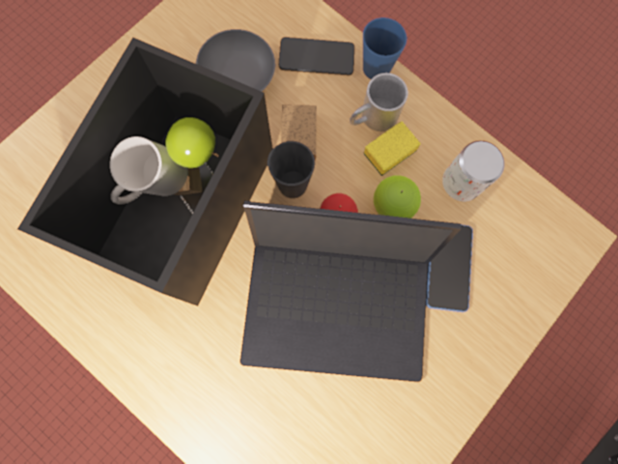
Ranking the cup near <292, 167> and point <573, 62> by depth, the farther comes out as point <573, 62>.
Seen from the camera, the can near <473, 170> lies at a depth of 30.8 inches.
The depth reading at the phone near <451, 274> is 33.4 inches.
